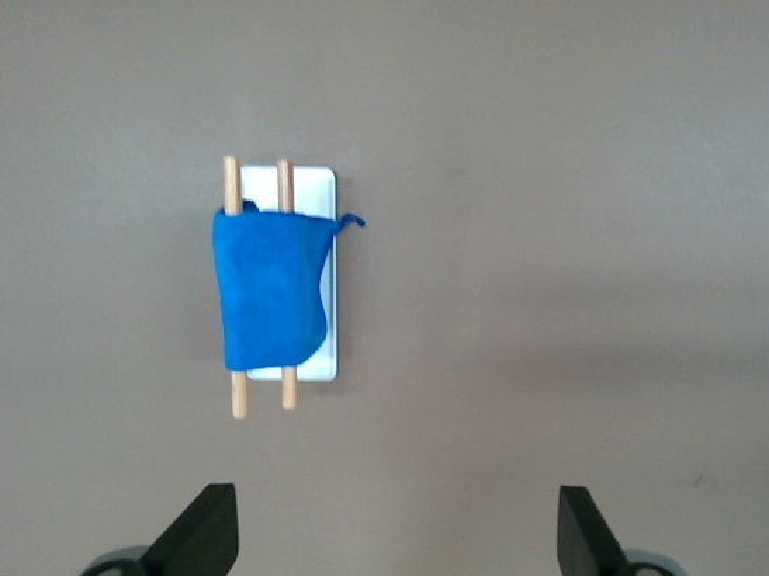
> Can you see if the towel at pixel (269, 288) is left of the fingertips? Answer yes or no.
yes
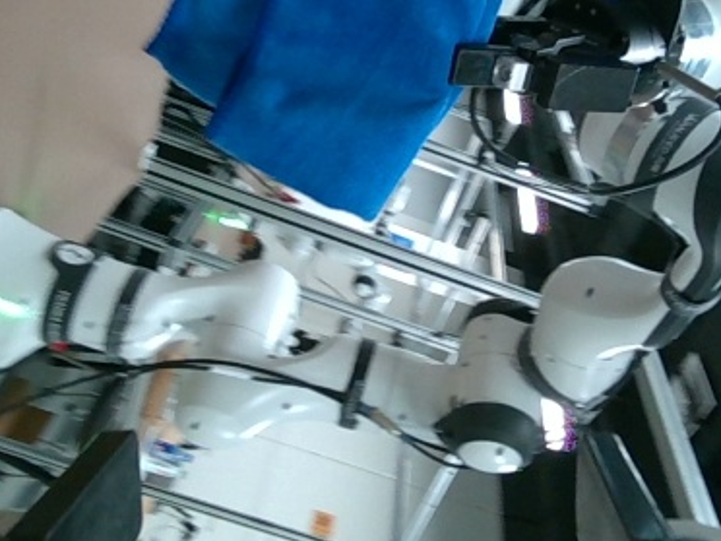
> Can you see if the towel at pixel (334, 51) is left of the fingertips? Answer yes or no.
yes
